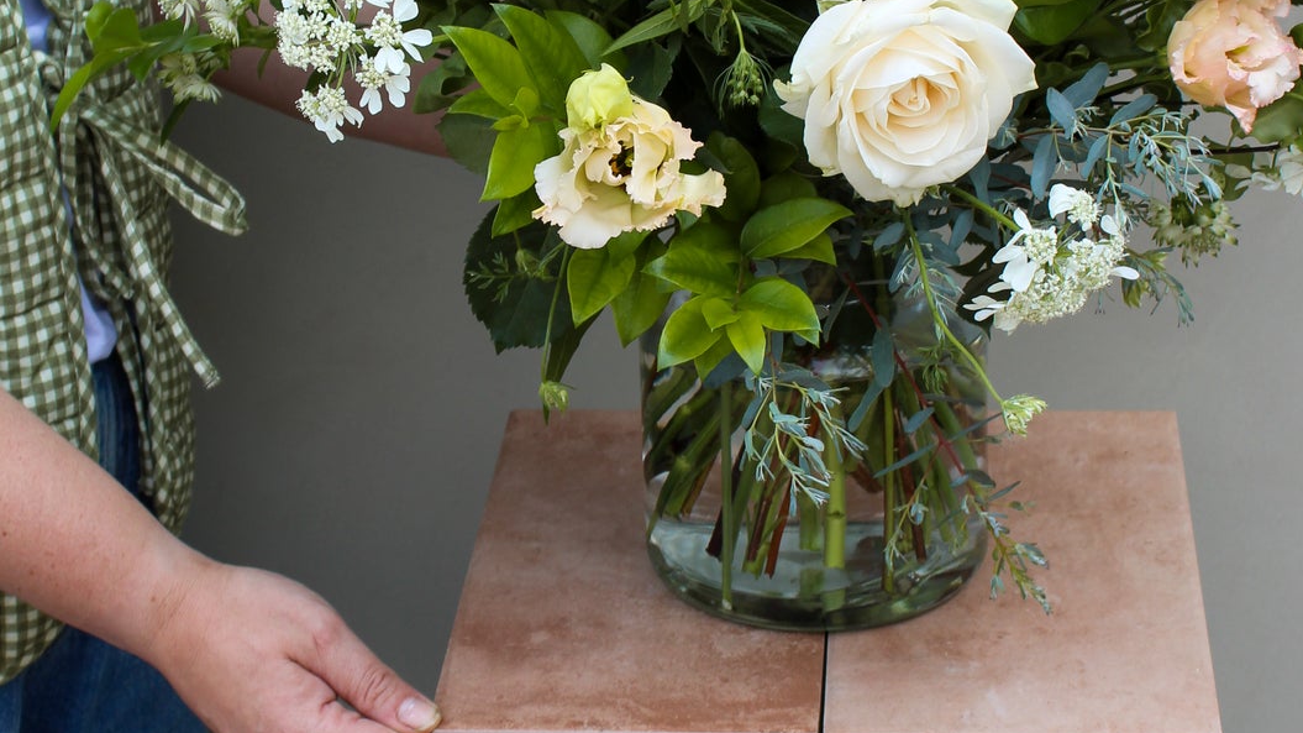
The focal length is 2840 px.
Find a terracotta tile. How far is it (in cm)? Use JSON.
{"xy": [1087, 634], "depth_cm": 124.2}
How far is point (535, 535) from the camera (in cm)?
133.7
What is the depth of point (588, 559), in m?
1.313
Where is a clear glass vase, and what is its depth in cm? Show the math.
Location: (825, 467)
Edges: (656, 561), (981, 378)
Size in pixels = √((981 - 656)² + (561 - 378)²) = 373 px
Real size ≈ 15.9 cm
Distance = focal length × real size / size in pixels = 2840 × 15.9 / 373 = 121.1 cm
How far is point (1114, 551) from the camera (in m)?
1.307
